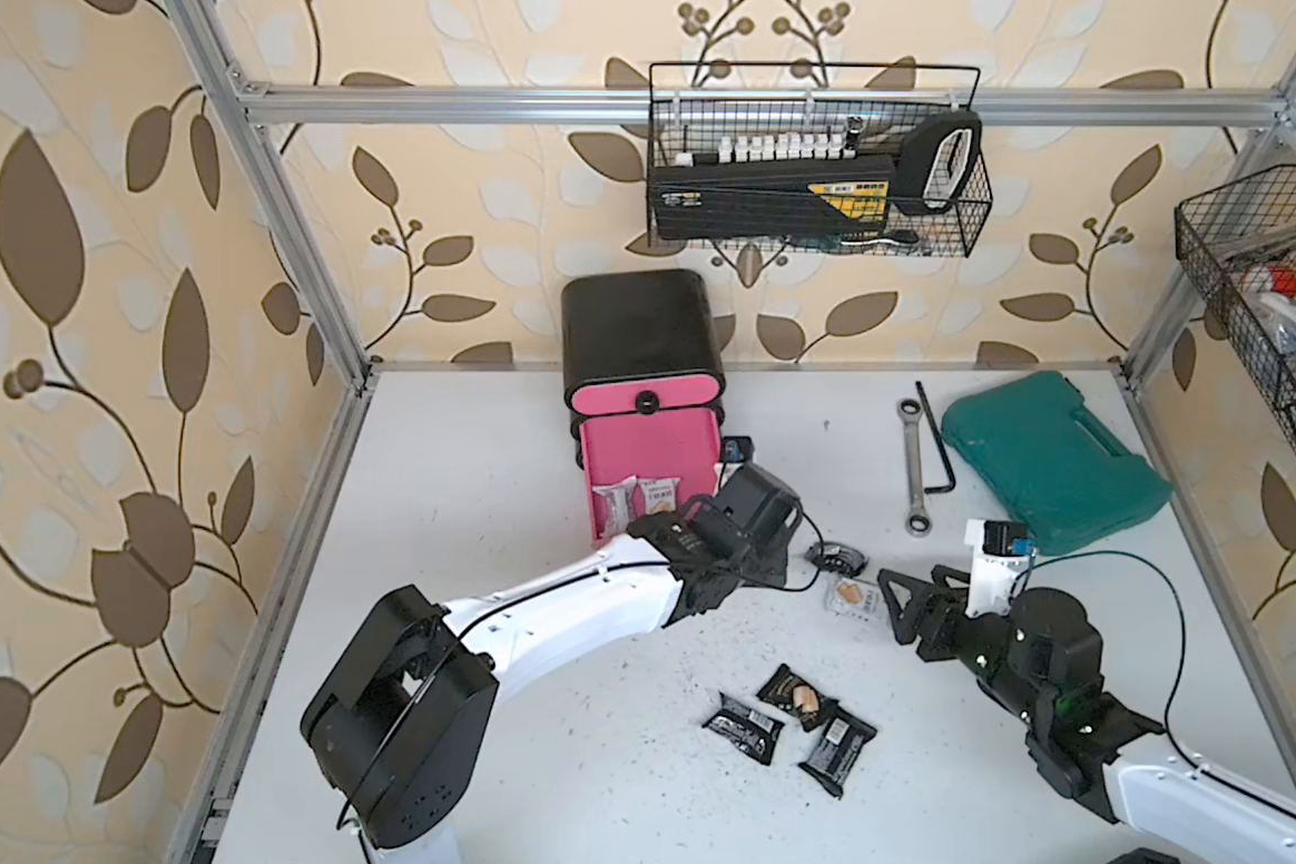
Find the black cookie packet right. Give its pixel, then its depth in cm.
(832, 756), 85.6 cm
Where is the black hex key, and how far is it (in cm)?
(919, 385), 120.0 cm
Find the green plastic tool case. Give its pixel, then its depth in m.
(1062, 475), 1.085 m
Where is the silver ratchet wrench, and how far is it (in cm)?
(918, 524), 104.7 cm
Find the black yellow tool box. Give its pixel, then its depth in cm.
(860, 179), 82.3 cm
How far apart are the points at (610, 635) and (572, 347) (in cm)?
52.6
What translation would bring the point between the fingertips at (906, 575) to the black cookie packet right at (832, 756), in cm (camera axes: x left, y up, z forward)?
7.8, -18.9, -0.1
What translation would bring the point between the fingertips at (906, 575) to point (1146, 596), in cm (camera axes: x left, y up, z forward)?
-17.3, 0.3, -14.0
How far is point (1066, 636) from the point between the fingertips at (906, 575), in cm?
22.6
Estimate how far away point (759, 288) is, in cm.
115.6
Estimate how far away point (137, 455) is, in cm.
80.4
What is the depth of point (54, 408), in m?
0.695
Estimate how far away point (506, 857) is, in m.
0.847
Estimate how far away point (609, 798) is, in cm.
84.7
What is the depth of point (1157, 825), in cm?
58.0
